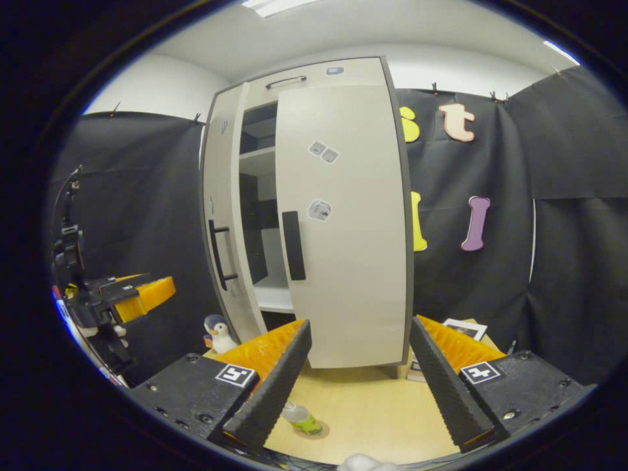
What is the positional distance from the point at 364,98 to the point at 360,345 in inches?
24.93

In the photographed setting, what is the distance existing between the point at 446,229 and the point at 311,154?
30.54 inches

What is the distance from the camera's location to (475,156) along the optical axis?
0.726 meters

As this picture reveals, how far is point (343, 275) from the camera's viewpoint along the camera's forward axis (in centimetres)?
39.7

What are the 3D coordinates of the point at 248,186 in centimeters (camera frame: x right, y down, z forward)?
(-22.6, -18.5, 67.1)

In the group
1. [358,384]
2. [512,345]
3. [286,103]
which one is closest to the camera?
[286,103]

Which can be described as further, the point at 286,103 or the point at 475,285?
the point at 475,285

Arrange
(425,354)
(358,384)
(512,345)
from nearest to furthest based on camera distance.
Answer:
(425,354) < (358,384) < (512,345)

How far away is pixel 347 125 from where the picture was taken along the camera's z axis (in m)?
0.364

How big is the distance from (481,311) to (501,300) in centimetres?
13.8

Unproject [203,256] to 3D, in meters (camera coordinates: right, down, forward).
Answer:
(-0.680, 0.133, 1.137)

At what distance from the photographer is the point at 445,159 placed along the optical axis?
0.793 meters

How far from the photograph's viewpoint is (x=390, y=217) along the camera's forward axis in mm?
378

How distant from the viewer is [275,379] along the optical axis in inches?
2.96

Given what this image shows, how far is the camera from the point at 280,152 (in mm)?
376

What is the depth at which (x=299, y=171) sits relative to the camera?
1.245ft

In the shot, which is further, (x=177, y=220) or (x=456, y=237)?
(x=177, y=220)

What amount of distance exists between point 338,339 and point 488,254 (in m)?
0.874

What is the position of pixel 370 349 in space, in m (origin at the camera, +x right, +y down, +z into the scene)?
(0.122, 0.311, 0.418)

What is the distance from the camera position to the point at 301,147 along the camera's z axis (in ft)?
1.230

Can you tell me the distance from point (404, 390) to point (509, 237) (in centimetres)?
91.6

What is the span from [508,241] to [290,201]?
1.036 meters

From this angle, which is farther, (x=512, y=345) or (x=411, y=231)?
(x=512, y=345)
